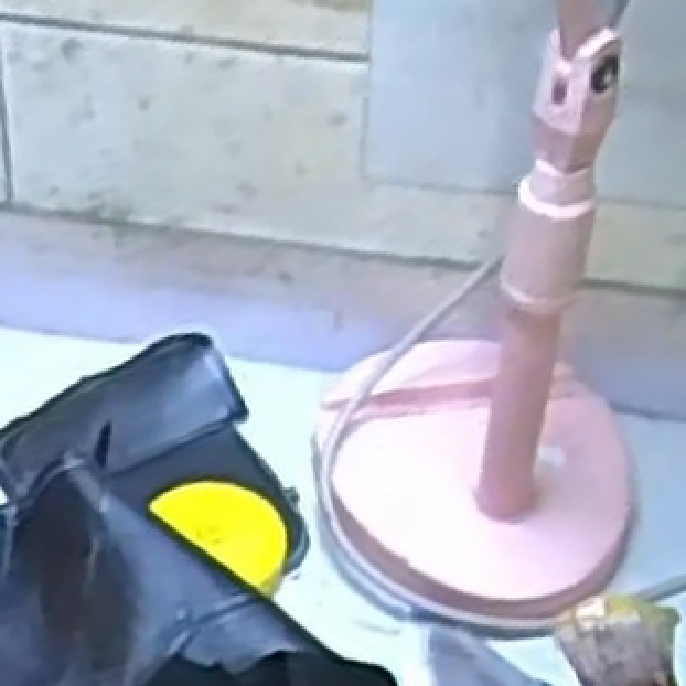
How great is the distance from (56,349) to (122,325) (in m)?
0.028

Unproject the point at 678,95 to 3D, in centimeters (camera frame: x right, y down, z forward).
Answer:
(11.3, -8.3, 59.5)

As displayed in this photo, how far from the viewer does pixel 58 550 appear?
52.1cm

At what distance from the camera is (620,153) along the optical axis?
0.610 metres

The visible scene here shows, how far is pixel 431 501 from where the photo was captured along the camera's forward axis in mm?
588

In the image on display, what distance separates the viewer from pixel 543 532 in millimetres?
578

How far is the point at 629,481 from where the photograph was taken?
0.612 meters

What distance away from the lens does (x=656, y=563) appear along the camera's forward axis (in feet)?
1.956

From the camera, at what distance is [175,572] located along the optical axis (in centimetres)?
51.3

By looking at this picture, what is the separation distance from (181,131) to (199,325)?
7.8 centimetres

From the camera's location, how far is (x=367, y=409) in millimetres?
627

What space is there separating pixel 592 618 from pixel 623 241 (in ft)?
0.736

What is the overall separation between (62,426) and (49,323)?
0.070 metres

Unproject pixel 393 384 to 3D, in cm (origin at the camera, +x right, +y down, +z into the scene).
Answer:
(1.8, 1.6, 63.1)

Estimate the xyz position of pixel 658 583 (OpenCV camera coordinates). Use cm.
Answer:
(10.9, 8.3, 59.1)

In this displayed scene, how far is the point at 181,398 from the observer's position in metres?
0.632
